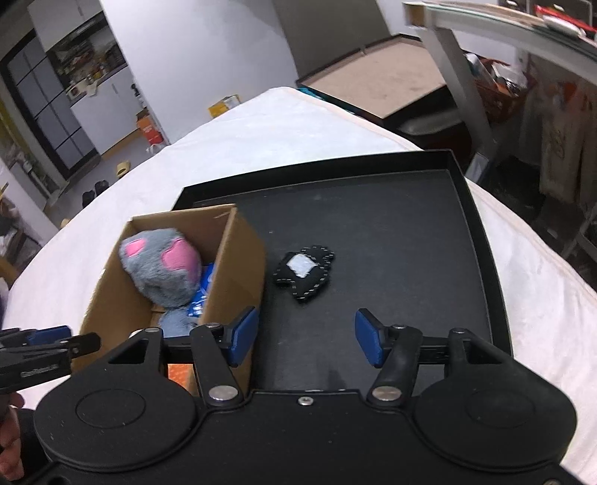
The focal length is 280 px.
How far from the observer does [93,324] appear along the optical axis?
0.714 ft

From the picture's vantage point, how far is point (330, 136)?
0.463 metres

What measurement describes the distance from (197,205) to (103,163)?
2.608 meters

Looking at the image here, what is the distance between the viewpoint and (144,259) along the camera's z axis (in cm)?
25.0

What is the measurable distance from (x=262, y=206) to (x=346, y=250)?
0.477 feet

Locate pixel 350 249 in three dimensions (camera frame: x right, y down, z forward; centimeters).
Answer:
(5.0, 0.4, 31.1)

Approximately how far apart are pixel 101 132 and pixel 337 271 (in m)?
2.891

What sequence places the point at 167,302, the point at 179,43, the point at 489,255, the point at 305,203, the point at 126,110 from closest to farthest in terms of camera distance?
the point at 489,255 < the point at 167,302 < the point at 305,203 < the point at 179,43 < the point at 126,110

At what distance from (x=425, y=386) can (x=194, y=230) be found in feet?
0.907

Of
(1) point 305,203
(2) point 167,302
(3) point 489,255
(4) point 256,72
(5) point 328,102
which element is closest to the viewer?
(3) point 489,255

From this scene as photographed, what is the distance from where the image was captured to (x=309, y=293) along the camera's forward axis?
0.923ft

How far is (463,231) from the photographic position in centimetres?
28.6

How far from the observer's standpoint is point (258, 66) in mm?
1408

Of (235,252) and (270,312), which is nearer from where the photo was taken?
(235,252)

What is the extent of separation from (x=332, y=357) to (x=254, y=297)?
0.094 meters

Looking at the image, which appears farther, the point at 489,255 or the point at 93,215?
the point at 93,215

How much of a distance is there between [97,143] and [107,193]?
2265 millimetres

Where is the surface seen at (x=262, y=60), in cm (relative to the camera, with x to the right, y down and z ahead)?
(-26.3, -111.7, 139.7)

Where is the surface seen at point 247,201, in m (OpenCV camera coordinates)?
(-0.086, -0.065, 0.403)

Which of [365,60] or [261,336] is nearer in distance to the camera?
[261,336]

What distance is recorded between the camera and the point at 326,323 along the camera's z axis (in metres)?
0.266

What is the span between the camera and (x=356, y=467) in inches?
1.41

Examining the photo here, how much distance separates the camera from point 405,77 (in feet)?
1.839
